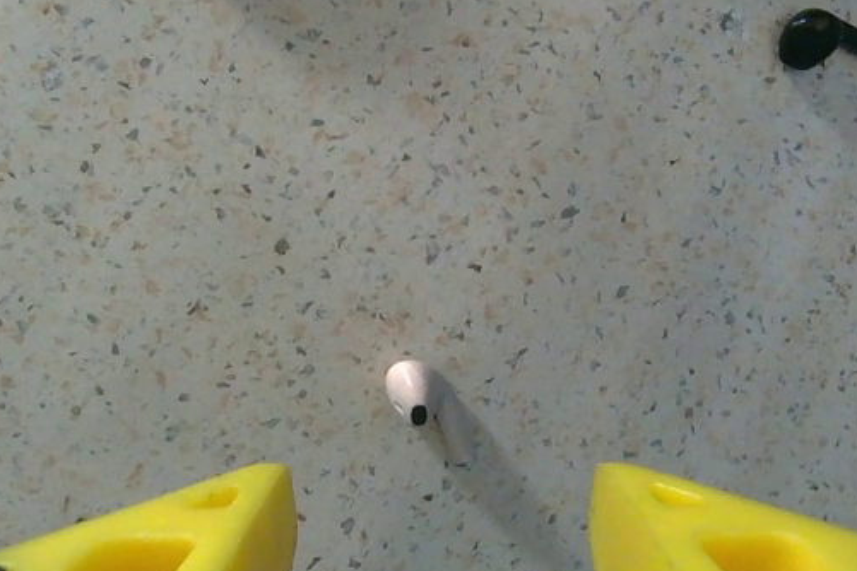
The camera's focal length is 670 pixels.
Question: Coming at the whitish earbud located at (416, 395) from the same side as the black earbud located at (823, 38): is that the left or right in the camera image?
Answer: right

Question: If someone wants to set a spoon beside the black earbud located at (823, 38) on the same side as the gripper, which side, right or left, in the camera's view should they use?
Answer: left

